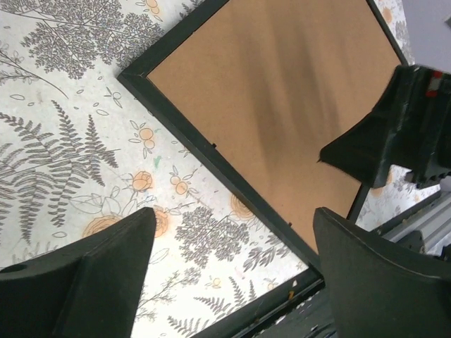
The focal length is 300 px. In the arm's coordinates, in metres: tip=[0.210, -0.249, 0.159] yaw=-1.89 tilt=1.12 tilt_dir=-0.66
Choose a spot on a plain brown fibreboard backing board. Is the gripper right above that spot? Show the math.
Plain brown fibreboard backing board: at (275, 77)
Going straight down, the gripper lands at: (139, 211)
Error right in the image ≈ 0.151 m
Error up in the image ≈ 0.164 m
Image right, in the arm's axes = (cos(yaw), sin(yaw)) = (cos(-1.89), sin(-1.89)) = (-0.314, -0.949)
Image up, in the arm's axes = (-sin(yaw), cos(yaw)) = (0.949, -0.314)
Move = error right × image right + error up × image up = 0.151 × (-0.314, -0.949) + 0.164 × (0.949, -0.314) = (0.108, -0.195) m
Goal = tip + move = (0.210, -0.249) + (0.108, -0.195) = (0.318, -0.444) m
Length of the move = √(0.108² + (-0.195)²) = 0.223 m
Lined up (within 0.02 m)? 0.223 ≥ 0.02, so no
